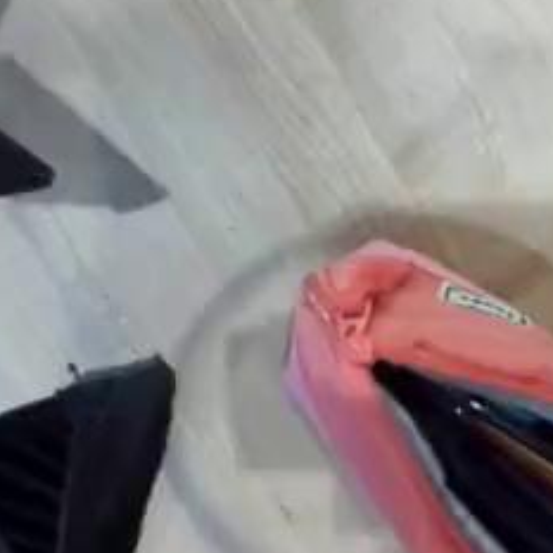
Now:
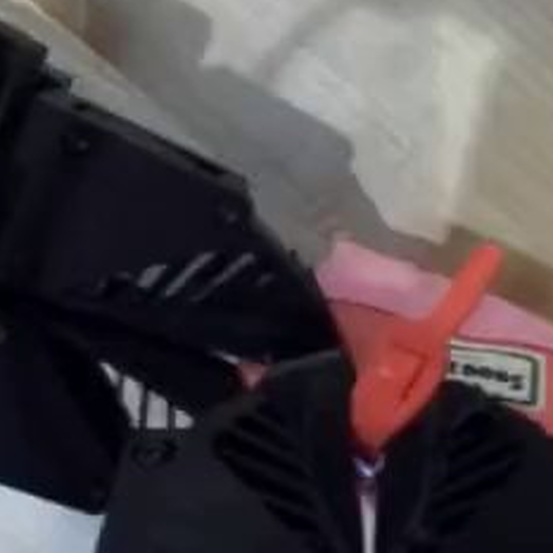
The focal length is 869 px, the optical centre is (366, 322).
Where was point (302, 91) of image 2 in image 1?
[428, 54]
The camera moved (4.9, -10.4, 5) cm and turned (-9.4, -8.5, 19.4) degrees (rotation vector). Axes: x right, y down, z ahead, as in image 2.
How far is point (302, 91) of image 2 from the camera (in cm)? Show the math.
Match in image 1: (428, 54)
Lens distortion: small
With the camera's turn undone = (428, 54) rotated by (9.4, 8.5, -19.4) degrees = (440, -144)
Shift in y = -144 − 91 = -235 px
Pixels from centre = -144 − 322 = -466 px
Depth = (focal length × move down − pixels from centre × move ahead) ÷ shift = (869 × (-10.4) − (-466) × 5) ÷ (-235) = (-9037.6 − (-2330)) ÷ (-235) = -6707.6 ÷ (-235) = 28.5 cm
